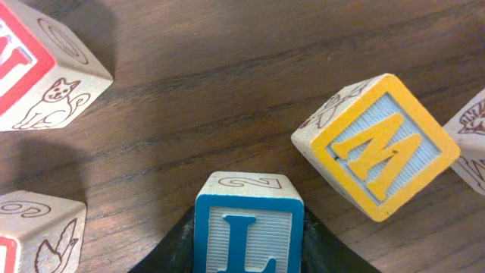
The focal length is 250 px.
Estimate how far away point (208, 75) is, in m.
0.098
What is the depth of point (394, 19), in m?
0.095
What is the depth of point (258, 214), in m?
0.071
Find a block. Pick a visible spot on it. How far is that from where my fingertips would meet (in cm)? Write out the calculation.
Where the fingertips would meet: pixel (239, 225), depth ≈ 9.5 cm
Block: pixel (250, 209), depth ≈ 7.1 cm
Ahead = object depth − fingertip depth = 7.1 − 9.5 = -2.4 cm
Right of the fingertips ≈ 0.3 cm
Down from the fingertips ≈ -1.3 cm
Distance = √(ahead² + right² + down²) = √((-2.4)² + 0.3² + (-1.3)²) = 2.7 cm
